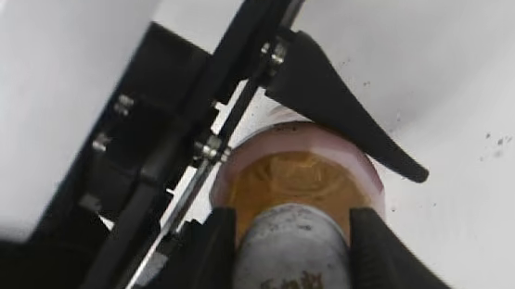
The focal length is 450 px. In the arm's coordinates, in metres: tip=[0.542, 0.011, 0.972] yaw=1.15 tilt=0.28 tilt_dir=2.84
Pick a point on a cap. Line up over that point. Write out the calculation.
Cap: at (289, 287)
Going straight down, the gripper lands at: (294, 244)
Offset right in the picture ≈ -0.001 m
Offset up in the picture ≈ -0.002 m
Picture right, in the arm's axes = (cos(yaw), sin(yaw)) = (cos(1.15), sin(1.15)) = (0.408, 0.913)
Picture up, in the arm's axes = (-sin(yaw), cos(yaw)) = (-0.913, 0.408)
Move = offset right × picture right + offset up × picture up = -0.001 × (0.408, 0.913) + (-0.002) × (-0.913, 0.408) = (0.001, -0.002) m
Goal = tip + move = (0.542, 0.011) + (0.001, -0.002) = (0.543, 0.009) m
Length of the move = √(0.001² + (-0.002)²) = 0.002 m
Lined up before moving (within 0.02 m)? 0.002 < 0.02, so yes
